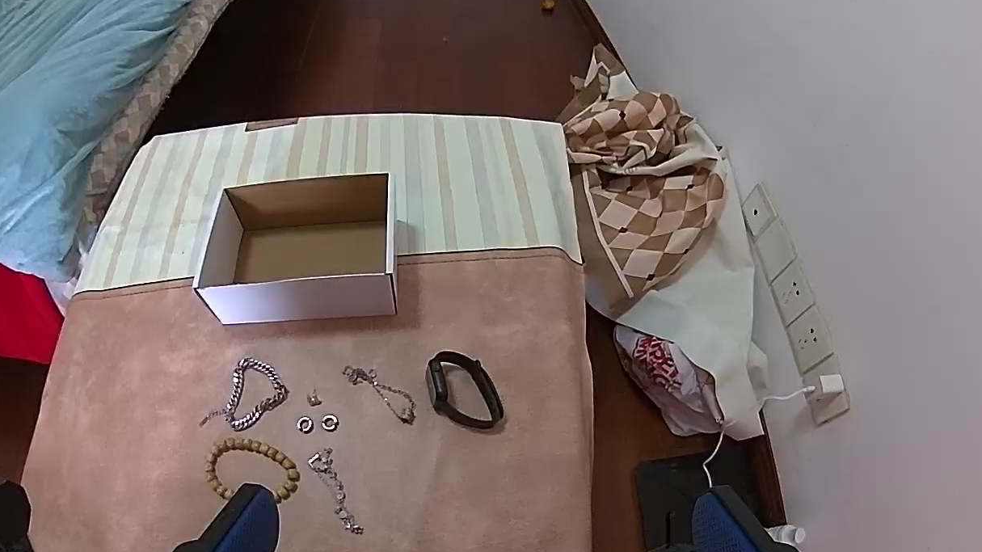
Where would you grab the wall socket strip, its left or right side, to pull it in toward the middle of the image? left
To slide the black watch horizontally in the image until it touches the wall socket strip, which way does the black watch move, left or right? right
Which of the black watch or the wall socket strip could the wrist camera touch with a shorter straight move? the black watch
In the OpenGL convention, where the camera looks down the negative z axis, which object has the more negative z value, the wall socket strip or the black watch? the wall socket strip
